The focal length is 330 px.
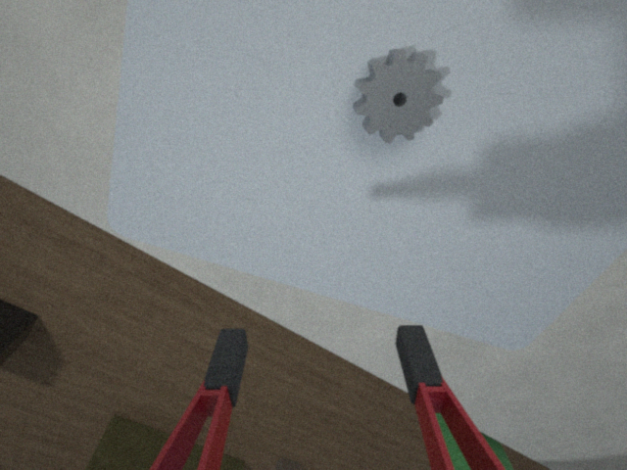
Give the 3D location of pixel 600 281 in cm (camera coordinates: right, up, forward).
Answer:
(25.0, -4.1, 28.9)

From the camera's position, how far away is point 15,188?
1085 millimetres

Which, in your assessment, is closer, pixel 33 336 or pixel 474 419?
pixel 474 419

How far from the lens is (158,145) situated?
0.729ft

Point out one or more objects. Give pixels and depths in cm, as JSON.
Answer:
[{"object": "gear", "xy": [407, 102], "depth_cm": 19.5}]

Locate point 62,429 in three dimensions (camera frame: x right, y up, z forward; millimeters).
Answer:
(-1340, -1037, 1764)

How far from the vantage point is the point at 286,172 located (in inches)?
9.20

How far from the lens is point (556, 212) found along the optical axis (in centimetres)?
25.4

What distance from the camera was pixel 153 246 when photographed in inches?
10.31

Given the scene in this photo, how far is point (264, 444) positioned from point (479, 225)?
6.723 feet

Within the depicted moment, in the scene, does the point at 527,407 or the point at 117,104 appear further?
the point at 527,407

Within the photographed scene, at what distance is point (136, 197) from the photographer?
0.24m

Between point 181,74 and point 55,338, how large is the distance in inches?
66.69

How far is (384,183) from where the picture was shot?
239 millimetres

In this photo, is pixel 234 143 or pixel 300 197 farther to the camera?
pixel 300 197

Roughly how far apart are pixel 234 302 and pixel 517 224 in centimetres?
122.2

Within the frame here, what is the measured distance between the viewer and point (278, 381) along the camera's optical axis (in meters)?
1.60

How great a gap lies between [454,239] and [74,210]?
0.29 metres
